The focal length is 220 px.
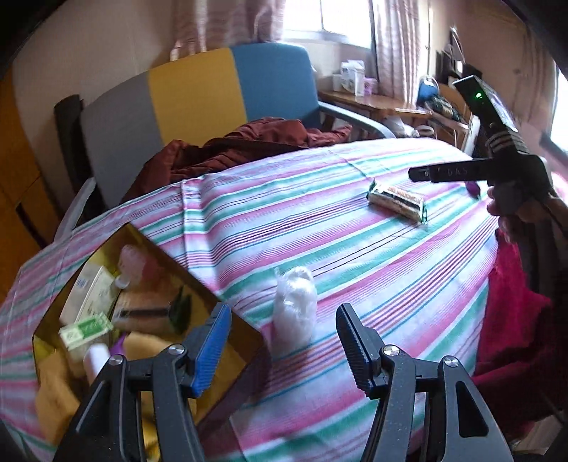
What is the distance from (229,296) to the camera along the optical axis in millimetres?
242

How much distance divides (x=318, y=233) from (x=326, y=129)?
4.028ft

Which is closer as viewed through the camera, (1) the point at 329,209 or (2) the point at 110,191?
(1) the point at 329,209

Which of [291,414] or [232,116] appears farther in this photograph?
[232,116]

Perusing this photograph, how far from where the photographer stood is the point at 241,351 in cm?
19.3

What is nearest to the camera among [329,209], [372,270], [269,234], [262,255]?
[372,270]

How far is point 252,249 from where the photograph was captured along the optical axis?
279 mm

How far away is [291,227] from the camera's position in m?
0.31

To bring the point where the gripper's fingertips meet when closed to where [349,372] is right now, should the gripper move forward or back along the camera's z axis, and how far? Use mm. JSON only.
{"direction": "forward", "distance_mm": 39}

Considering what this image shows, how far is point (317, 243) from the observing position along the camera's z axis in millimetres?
283

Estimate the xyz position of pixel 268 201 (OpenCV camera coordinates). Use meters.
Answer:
(-0.024, -0.078, 0.352)

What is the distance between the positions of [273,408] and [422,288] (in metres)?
0.21

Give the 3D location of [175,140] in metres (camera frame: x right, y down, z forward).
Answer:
(-0.310, -0.314, 0.521)

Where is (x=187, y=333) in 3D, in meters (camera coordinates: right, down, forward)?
(-0.103, 0.090, 0.207)

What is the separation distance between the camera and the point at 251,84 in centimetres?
73.6

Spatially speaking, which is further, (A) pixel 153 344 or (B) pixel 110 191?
(B) pixel 110 191

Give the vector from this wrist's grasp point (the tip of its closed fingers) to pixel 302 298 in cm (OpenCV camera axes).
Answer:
(1.8, 0.9, 5.9)

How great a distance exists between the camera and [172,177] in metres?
0.50

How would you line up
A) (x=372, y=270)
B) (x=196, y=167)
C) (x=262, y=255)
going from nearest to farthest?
(x=372, y=270) < (x=262, y=255) < (x=196, y=167)

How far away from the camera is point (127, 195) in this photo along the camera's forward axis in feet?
1.56

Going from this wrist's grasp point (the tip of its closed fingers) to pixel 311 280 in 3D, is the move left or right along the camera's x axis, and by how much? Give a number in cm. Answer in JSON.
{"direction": "right", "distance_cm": 2.8}

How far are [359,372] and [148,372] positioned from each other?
0.278 feet

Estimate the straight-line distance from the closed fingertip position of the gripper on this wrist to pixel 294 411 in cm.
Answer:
10.8

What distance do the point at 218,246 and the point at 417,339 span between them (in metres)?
0.27

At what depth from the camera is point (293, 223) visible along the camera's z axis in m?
0.31

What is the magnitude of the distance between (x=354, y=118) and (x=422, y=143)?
0.32 m

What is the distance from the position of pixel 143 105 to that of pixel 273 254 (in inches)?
35.09
